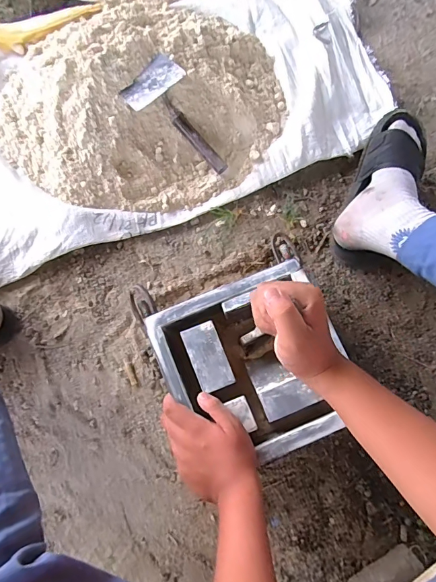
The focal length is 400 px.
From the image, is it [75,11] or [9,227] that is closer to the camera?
[9,227]

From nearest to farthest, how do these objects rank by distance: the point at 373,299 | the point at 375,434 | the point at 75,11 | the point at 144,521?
the point at 375,434, the point at 144,521, the point at 373,299, the point at 75,11

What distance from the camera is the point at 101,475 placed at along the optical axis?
2.138 ft

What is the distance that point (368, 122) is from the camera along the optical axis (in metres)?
0.765

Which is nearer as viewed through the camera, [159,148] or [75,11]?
[159,148]

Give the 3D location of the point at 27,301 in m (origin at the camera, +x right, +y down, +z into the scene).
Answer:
(-0.338, 0.018, 0.710)

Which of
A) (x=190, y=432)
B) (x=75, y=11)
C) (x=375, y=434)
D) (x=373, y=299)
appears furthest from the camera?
(x=75, y=11)

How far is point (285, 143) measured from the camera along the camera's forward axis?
73.5cm

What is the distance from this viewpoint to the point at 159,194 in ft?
2.415

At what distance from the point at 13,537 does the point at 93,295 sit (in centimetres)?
39.6

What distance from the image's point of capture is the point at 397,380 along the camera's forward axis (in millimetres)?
672

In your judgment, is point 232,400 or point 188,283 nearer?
point 232,400

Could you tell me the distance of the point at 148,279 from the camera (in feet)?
2.340

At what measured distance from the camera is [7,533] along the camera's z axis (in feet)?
1.270

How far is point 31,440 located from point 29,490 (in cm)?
22.8

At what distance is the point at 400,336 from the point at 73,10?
0.909 meters

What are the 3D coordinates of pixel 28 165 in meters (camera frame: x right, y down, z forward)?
(-0.341, -0.226, 0.721)

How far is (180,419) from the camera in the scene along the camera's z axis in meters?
0.519

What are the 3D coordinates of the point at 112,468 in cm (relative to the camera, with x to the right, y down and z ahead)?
(-17.2, 28.9, 65.3)

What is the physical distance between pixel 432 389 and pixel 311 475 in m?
0.248

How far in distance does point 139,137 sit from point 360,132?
0.415 m

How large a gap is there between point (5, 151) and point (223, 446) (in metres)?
0.641

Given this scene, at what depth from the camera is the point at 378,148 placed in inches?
27.13
